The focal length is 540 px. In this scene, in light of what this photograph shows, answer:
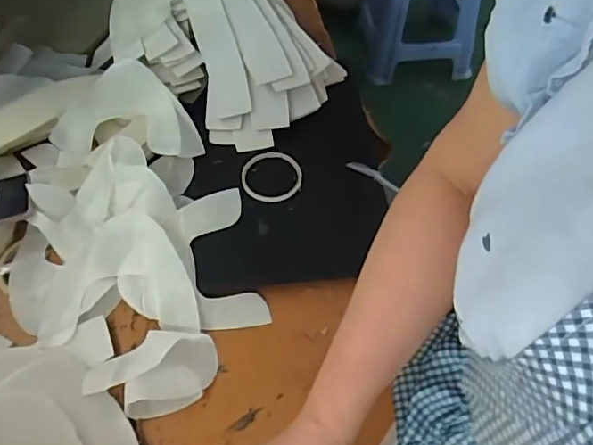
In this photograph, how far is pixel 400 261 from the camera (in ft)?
1.367

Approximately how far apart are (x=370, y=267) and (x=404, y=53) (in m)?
1.452

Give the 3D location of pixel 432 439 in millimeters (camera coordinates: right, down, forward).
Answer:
(105, 168, 441)

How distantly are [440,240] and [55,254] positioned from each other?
504mm

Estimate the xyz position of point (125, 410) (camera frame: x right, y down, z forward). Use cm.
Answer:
(-18.1, 19.6, 57.4)

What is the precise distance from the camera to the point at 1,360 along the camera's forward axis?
567 mm

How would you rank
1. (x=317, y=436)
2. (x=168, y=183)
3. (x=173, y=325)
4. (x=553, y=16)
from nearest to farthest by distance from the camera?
1. (x=553, y=16)
2. (x=317, y=436)
3. (x=173, y=325)
4. (x=168, y=183)

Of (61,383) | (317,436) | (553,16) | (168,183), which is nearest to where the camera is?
(553,16)

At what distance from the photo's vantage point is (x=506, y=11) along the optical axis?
0.840 feet

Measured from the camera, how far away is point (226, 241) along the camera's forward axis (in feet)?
2.267

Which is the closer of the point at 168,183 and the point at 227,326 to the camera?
the point at 227,326

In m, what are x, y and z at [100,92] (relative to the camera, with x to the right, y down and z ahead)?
(-0.290, -0.192, 0.766)

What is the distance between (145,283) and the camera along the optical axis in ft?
2.147

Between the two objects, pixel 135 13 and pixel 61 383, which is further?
pixel 135 13

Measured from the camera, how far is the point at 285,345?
63.9cm

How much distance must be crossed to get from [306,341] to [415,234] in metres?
0.271

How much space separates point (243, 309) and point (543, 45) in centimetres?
48.7

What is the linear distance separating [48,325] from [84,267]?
3.09 inches

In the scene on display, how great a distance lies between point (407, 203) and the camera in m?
0.421

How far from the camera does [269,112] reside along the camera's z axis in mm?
760

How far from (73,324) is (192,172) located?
0.256 meters

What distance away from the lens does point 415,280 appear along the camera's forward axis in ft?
1.373
